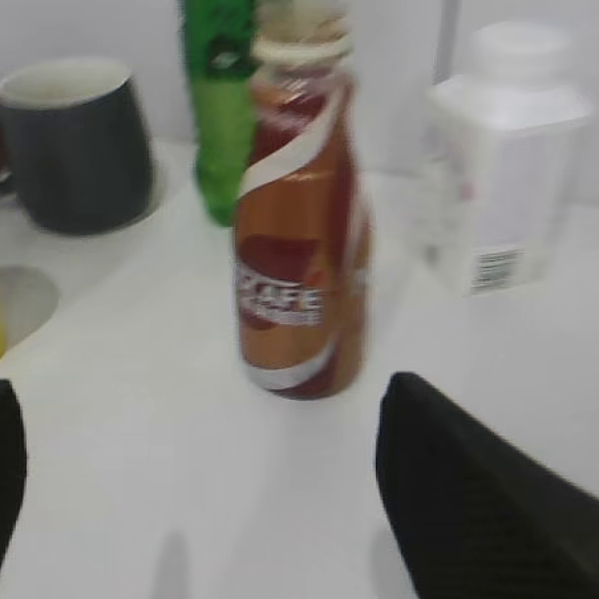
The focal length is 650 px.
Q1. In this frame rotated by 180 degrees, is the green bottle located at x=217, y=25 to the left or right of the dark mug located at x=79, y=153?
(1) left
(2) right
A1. 1

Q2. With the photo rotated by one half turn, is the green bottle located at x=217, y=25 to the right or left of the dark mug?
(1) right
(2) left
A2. 2

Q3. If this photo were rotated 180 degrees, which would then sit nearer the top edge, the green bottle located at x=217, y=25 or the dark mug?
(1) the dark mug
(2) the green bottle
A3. 1

